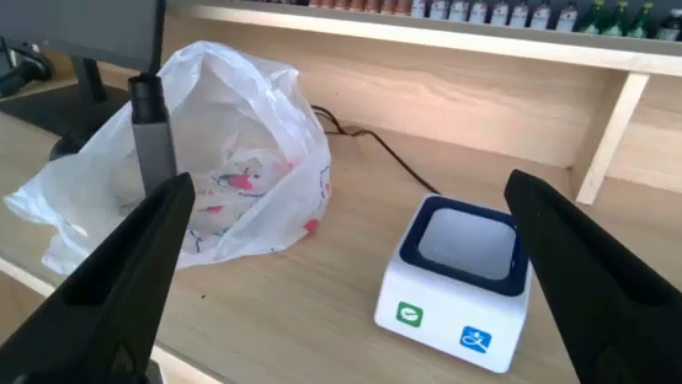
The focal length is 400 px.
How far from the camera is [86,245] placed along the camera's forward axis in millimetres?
289

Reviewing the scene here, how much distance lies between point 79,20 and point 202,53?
0.739 ft

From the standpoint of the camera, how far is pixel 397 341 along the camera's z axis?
11.29 inches

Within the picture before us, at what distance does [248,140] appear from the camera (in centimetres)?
53.2

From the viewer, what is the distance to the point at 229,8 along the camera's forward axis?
24.36 inches

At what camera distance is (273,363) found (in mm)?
261

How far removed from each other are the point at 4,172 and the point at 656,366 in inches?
23.65

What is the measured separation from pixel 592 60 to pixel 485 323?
13.51 inches

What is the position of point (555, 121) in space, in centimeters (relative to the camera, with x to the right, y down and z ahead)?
(28.8, -9.5, 55.3)

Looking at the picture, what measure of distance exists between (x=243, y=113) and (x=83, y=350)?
490mm

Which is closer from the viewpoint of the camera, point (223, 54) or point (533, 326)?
point (533, 326)

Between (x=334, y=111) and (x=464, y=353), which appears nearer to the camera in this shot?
(x=464, y=353)

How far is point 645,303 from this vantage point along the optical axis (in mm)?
78

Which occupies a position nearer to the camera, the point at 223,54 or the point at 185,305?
the point at 185,305

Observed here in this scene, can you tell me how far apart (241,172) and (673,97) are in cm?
51.6

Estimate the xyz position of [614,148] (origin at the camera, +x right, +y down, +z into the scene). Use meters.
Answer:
(0.299, -0.048, 0.452)

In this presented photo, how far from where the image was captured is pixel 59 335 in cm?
6.3

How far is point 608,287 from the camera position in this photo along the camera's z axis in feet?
0.267

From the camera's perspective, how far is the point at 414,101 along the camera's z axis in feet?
2.057

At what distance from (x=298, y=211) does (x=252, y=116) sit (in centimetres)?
21.0

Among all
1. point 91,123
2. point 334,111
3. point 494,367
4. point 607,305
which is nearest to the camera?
point 607,305

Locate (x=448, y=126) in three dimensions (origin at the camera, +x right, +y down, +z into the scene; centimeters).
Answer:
(16.3, -10.0, 62.1)

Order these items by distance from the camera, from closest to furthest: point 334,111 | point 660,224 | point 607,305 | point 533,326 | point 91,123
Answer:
point 607,305, point 533,326, point 660,224, point 91,123, point 334,111
